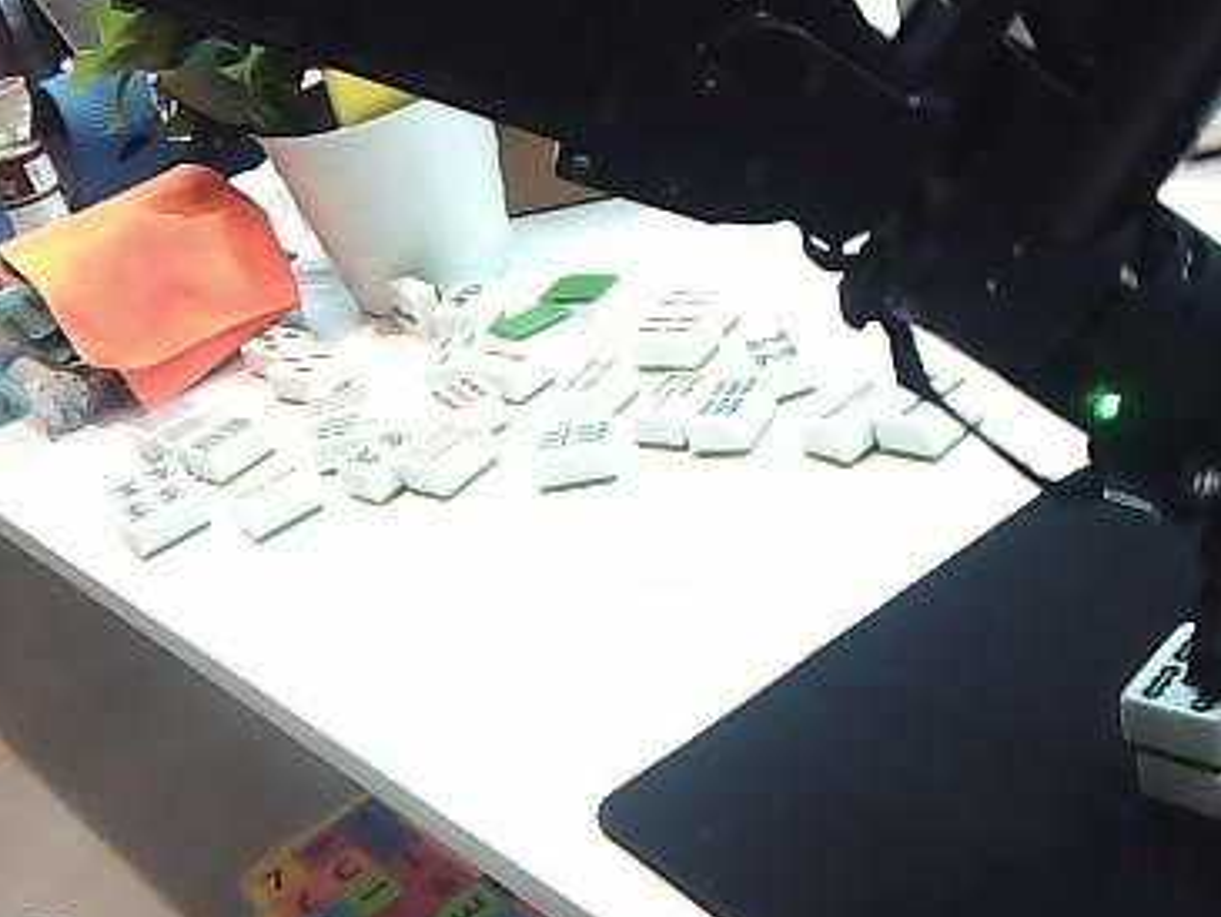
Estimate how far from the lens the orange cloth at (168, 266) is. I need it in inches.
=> 40.0in
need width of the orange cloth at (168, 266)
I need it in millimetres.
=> 159mm
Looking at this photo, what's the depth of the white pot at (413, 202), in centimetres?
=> 99.0cm
